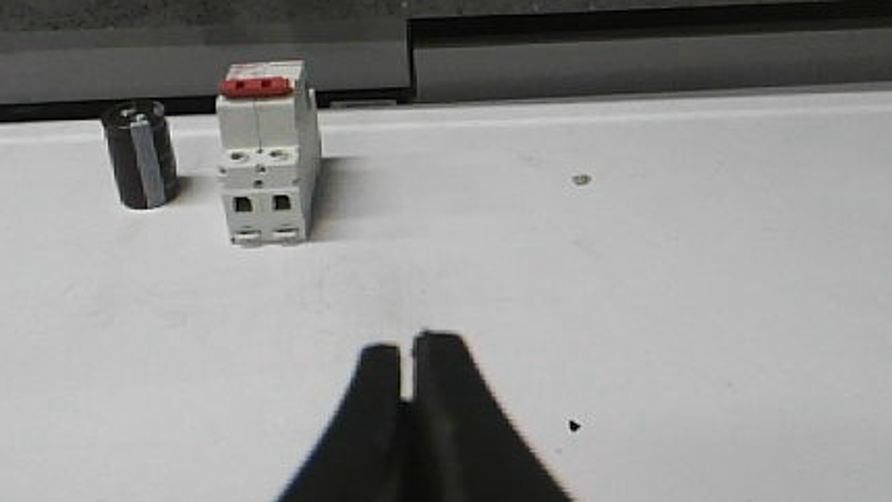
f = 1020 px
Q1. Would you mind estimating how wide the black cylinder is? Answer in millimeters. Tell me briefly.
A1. The black cylinder: about 28 millimetres.

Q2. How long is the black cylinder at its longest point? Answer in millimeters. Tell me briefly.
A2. Around 51 millimetres long.

